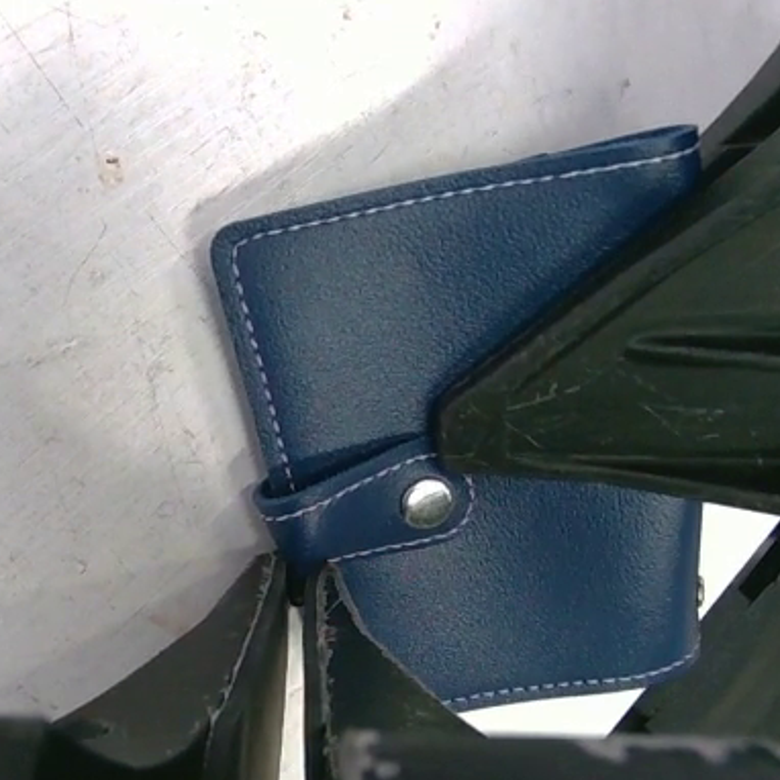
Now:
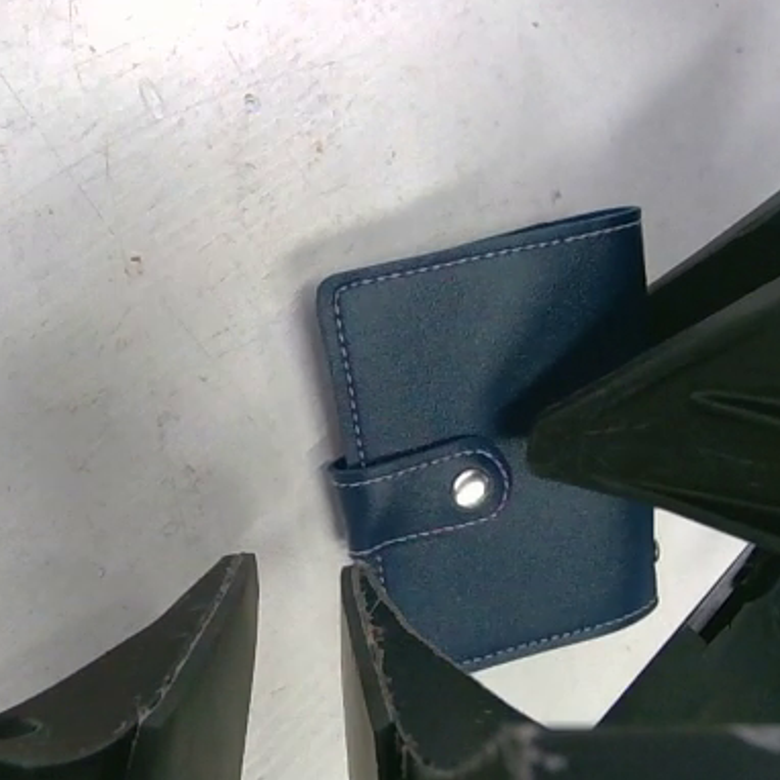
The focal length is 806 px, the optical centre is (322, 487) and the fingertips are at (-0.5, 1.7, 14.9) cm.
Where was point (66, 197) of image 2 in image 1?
[15, 73]
